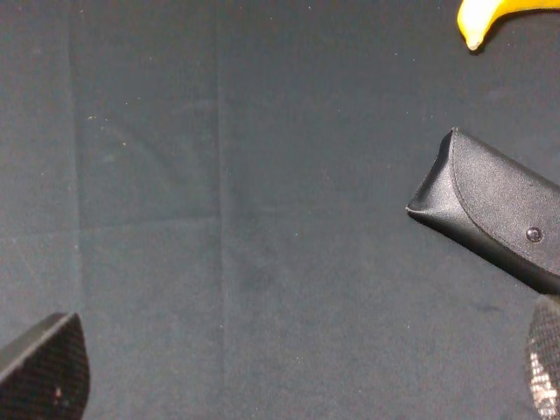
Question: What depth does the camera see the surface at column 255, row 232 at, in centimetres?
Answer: about 39.9 centimetres

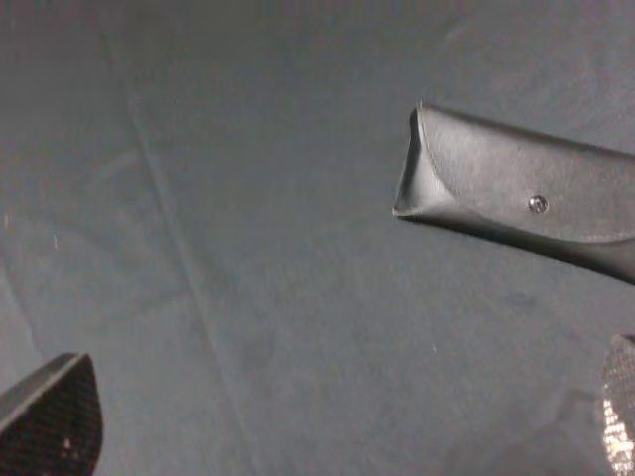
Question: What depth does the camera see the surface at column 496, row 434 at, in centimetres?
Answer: about 34.4 centimetres

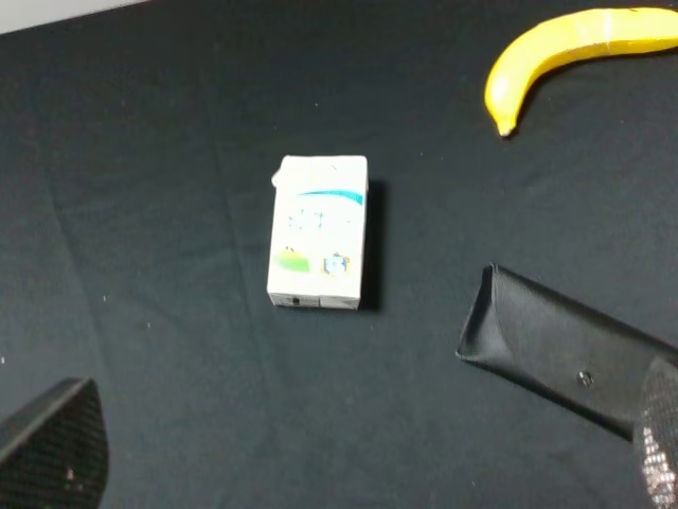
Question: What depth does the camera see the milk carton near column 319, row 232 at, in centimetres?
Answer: about 46.2 centimetres

